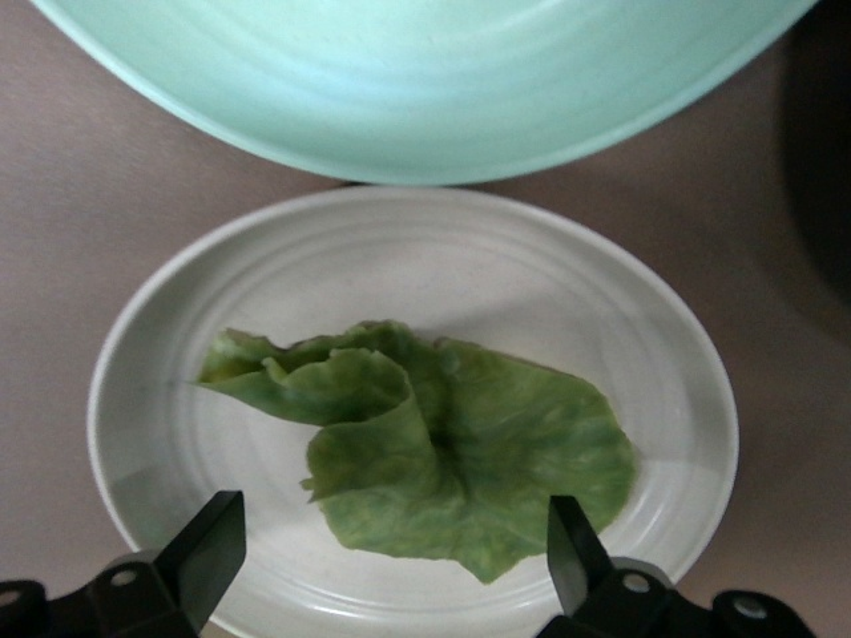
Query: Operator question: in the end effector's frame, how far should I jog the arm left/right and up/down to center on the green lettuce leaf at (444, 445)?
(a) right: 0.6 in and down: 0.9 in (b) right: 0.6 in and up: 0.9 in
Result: (b)
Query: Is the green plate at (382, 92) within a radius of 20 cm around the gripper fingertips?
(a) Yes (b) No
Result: (a)
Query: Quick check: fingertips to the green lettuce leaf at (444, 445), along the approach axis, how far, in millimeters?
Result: 8 mm
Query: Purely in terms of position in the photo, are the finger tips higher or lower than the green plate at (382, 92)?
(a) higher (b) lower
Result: (b)
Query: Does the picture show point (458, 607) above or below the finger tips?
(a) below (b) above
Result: (a)
